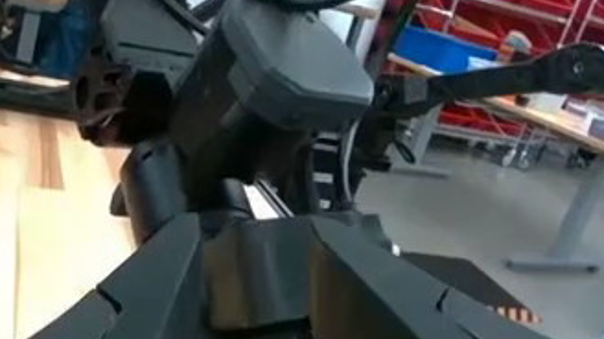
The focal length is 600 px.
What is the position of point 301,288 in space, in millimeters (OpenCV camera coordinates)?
(-1, 39, 201)

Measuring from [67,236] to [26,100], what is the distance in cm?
30.1

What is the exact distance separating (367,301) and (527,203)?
462.5cm

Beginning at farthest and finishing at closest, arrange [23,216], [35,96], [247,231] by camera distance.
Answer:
[35,96] → [23,216] → [247,231]

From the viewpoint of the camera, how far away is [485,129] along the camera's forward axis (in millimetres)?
4670

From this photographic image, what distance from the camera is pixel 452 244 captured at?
3259mm

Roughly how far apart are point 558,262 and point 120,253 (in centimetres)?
335.7

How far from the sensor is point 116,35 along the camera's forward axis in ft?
0.91

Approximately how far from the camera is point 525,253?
3502 mm

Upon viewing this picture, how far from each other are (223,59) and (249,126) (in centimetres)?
2.8

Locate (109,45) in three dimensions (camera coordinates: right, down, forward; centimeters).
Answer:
(-9.3, -6.0, 27.6)

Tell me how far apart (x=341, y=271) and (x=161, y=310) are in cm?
2.8

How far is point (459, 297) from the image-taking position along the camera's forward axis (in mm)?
78

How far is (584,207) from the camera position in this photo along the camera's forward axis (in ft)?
11.36

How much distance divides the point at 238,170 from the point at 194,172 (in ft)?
0.07

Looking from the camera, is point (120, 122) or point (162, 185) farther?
point (120, 122)

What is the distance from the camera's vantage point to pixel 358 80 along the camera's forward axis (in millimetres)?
227

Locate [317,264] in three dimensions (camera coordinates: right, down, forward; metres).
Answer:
(0.002, 0.015, 0.099)

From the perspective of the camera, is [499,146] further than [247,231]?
Yes

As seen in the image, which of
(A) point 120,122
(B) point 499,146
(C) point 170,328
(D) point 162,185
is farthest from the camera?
(B) point 499,146

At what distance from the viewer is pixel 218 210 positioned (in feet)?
0.76

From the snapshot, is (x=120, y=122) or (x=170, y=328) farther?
(x=120, y=122)

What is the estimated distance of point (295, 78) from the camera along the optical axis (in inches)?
8.21
